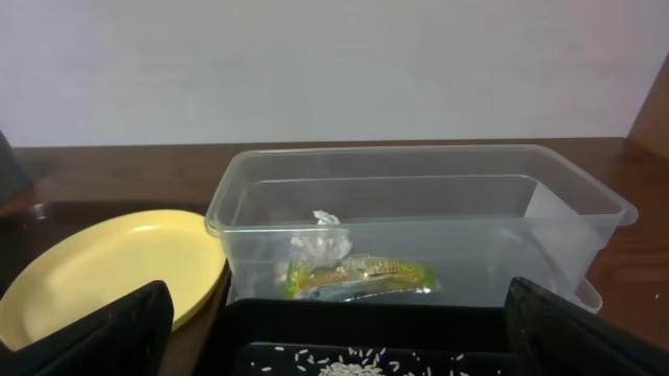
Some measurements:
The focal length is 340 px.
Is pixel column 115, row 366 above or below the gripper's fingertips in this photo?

Below

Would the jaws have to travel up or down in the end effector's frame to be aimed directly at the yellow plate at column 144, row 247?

Down

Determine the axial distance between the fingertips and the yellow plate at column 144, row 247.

23.3 cm

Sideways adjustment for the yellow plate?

Left: 20.5 cm

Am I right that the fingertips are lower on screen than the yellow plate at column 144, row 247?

Yes

